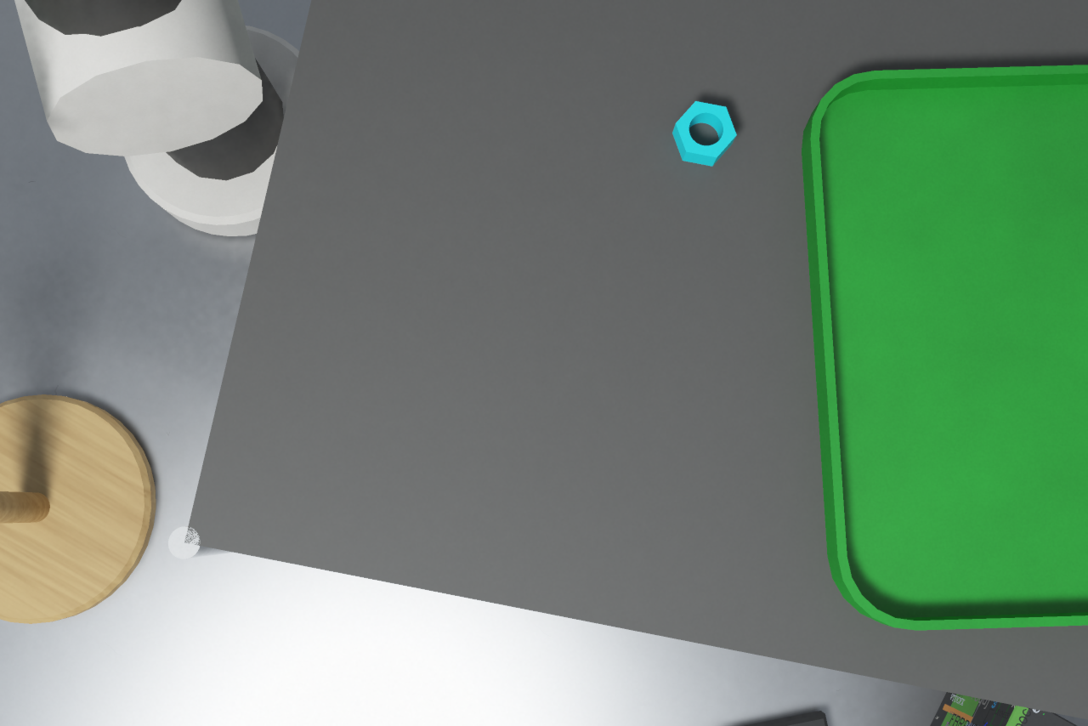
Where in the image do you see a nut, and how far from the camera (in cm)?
(709, 117), 39.0 cm

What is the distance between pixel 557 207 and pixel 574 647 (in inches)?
13.30

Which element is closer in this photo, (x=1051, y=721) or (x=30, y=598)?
(x=1051, y=721)

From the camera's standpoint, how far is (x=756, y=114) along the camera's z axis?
0.397m

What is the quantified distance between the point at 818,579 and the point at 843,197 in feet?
0.448

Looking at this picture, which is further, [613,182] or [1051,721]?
[1051,721]

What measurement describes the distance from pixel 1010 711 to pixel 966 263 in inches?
11.38

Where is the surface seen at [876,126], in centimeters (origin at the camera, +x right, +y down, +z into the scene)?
(12.2, -8.6, 39.3)

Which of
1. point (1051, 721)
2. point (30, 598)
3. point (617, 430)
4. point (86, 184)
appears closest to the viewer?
point (617, 430)

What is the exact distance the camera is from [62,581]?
633mm

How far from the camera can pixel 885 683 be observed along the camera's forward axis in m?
0.640

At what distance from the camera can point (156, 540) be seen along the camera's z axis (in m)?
0.650

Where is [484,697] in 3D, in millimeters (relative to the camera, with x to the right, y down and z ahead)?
(-35, 198, 638)

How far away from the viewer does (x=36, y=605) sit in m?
0.631

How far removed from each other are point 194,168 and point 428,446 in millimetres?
330

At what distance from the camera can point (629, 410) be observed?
15.03 inches

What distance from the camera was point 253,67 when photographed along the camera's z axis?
0.495 metres

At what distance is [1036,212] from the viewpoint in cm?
38.9
